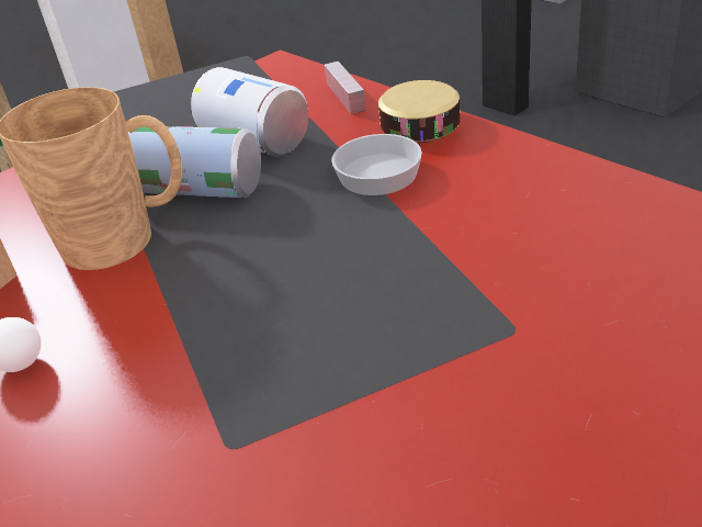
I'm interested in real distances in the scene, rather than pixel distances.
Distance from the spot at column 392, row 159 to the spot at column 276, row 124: 122 mm
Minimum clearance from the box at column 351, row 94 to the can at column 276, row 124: 64 mm
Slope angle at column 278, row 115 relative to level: 90°
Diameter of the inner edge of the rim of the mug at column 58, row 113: 97 mm
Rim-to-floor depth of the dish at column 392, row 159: 19 mm
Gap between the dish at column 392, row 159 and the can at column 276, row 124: 63 mm
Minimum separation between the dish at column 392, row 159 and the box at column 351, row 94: 97 mm
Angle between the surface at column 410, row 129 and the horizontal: 90°
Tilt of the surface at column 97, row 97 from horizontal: 89°
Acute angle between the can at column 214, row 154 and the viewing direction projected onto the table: 71°
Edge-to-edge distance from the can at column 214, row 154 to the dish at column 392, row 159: 72 mm
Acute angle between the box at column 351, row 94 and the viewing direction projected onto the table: 14°
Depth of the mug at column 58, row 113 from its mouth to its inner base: 126 mm
